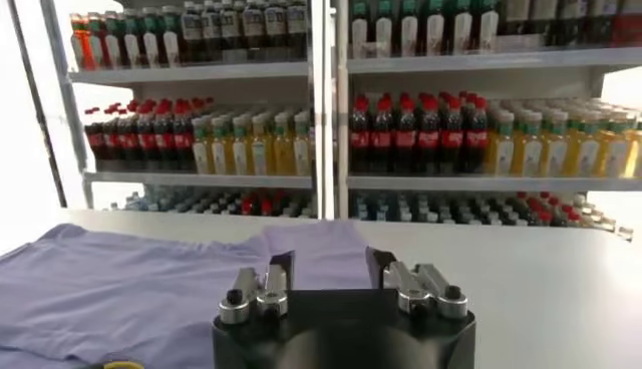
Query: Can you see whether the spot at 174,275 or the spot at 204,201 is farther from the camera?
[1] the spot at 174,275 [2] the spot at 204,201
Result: [2] the spot at 204,201
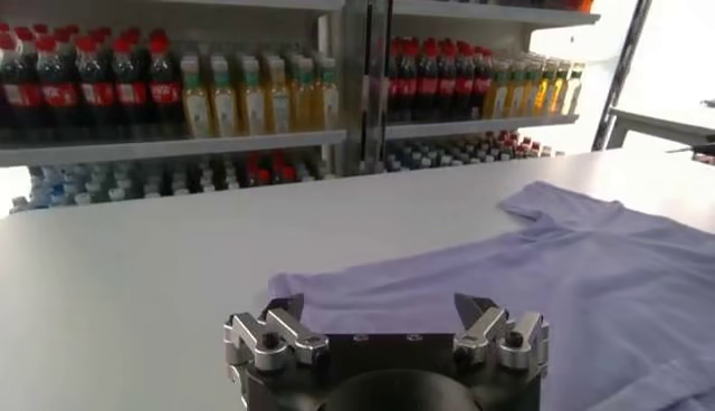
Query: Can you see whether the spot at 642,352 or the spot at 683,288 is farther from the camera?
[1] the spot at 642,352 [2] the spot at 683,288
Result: [2] the spot at 683,288
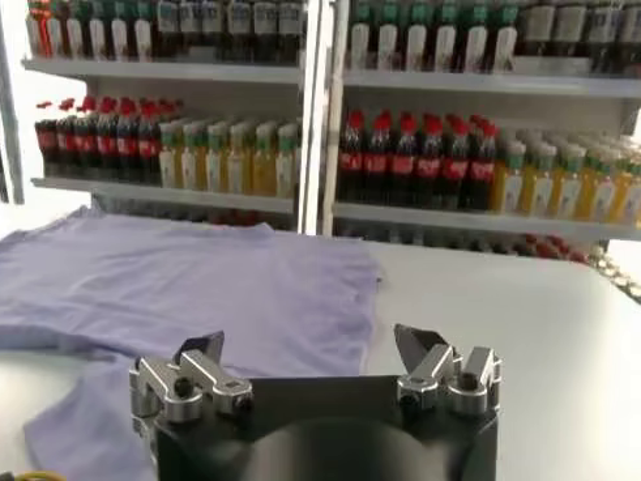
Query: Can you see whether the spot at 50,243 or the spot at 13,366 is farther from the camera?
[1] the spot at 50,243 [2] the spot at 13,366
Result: [1] the spot at 50,243
